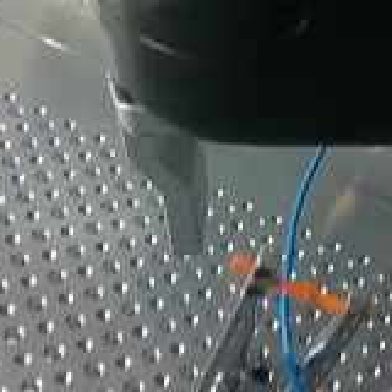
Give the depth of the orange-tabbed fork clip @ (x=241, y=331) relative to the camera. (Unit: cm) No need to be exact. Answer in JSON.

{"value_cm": 21}

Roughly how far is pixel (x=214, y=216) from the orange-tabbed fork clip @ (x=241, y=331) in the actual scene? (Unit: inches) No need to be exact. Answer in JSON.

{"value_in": 9}

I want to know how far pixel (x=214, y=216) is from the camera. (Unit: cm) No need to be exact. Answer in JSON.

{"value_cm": 44}

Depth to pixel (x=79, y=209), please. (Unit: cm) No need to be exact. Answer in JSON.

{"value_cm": 42}

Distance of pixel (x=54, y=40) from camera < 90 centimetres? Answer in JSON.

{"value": true}

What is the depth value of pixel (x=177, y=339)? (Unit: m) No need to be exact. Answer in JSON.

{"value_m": 0.37}

